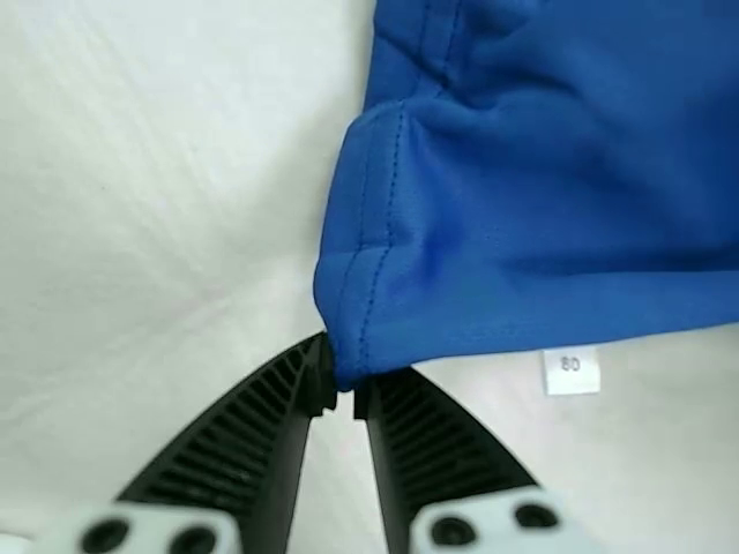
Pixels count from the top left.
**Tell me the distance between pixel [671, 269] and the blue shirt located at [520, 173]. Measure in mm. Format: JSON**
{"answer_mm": 56}

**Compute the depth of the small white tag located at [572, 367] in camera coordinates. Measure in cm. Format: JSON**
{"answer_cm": 17.4}

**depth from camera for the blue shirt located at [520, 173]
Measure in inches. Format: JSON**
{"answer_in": 5.9}

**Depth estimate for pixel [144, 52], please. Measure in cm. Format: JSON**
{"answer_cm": 14.9}

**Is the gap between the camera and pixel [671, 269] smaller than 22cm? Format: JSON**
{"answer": true}

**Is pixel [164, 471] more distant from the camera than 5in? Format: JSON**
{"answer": false}

